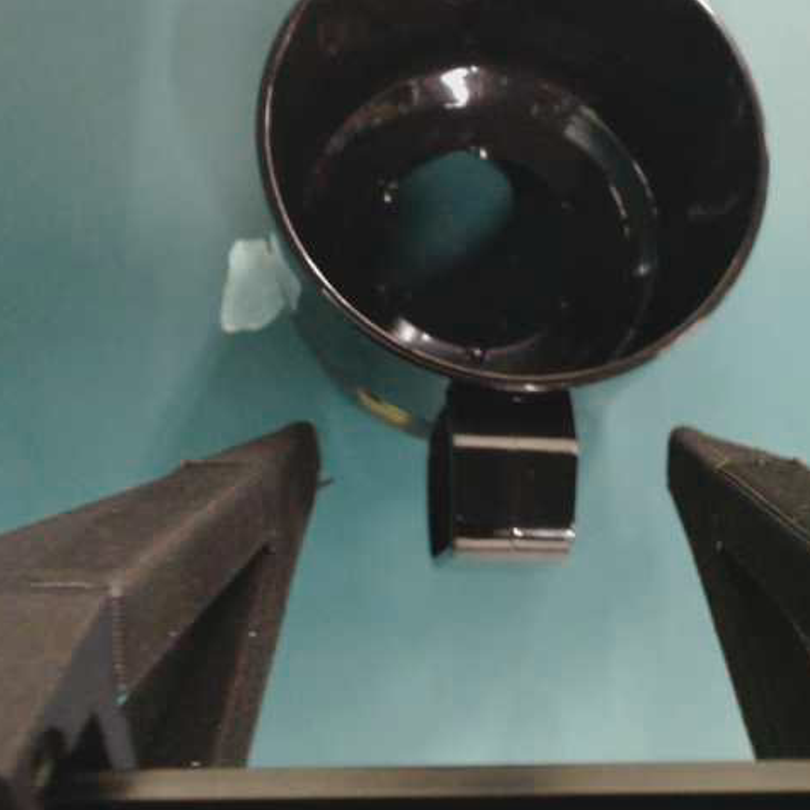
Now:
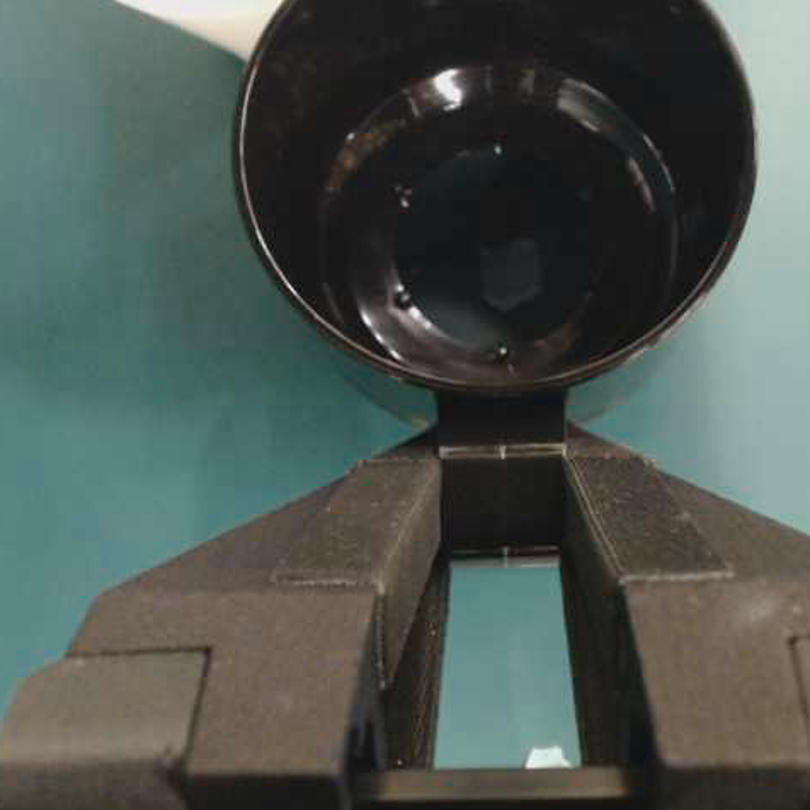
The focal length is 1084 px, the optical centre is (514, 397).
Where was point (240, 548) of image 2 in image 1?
on the gripper
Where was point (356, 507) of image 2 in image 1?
on the gripper
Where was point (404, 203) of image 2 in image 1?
moved
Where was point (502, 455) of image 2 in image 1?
moved
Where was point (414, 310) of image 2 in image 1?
moved
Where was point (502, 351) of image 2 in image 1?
moved
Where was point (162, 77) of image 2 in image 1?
out of view
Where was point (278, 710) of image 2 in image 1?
on the gripper
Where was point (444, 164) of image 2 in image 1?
moved
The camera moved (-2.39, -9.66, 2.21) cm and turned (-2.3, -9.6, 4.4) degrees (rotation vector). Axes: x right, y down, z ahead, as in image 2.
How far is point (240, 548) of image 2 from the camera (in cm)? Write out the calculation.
In image 1: it moves with the camera, so can't triangulate
Depth by eye ≈ 10.6 cm
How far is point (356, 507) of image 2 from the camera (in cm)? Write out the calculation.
In image 1: it moves with the camera, so can't triangulate
Depth by eye ≈ 11.9 cm
